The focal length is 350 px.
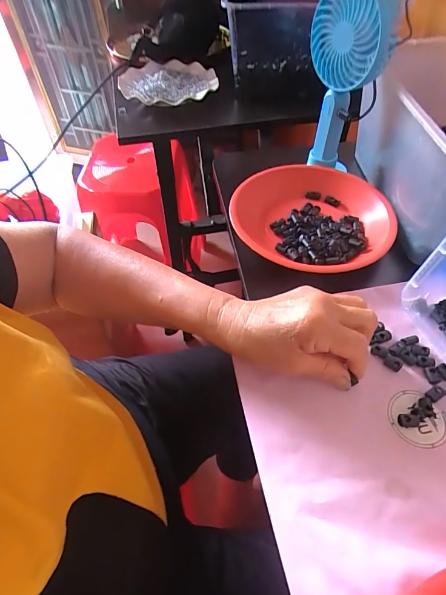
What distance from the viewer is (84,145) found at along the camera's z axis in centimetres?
163.4

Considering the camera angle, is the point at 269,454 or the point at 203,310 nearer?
the point at 269,454

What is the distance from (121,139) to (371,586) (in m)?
0.63

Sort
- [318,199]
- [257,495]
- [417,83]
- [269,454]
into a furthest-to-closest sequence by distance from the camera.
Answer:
[257,495] > [417,83] > [318,199] > [269,454]

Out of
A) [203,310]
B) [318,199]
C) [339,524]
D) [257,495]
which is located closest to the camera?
[339,524]

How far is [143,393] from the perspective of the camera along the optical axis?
0.49 m

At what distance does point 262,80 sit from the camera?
645mm

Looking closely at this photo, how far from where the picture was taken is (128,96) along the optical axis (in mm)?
631

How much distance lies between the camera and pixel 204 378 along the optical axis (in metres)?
0.52

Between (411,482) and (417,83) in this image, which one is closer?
(411,482)

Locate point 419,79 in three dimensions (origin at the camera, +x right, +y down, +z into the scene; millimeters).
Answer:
(292, -325, 529)

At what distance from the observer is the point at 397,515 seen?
25.6cm

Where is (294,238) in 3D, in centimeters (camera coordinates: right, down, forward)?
(8.6, -7.1, 42.7)

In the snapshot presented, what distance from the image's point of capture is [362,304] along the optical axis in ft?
1.01

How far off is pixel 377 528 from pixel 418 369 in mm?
143

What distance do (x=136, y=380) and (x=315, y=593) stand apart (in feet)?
1.09

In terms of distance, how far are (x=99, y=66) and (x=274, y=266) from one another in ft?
4.27

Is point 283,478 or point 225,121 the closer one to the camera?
point 283,478

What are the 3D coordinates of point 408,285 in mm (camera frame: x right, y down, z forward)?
(187, -12, 357)

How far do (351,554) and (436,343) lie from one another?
7.86 inches

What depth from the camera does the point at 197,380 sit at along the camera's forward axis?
512 mm

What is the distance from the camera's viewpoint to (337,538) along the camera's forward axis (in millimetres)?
248
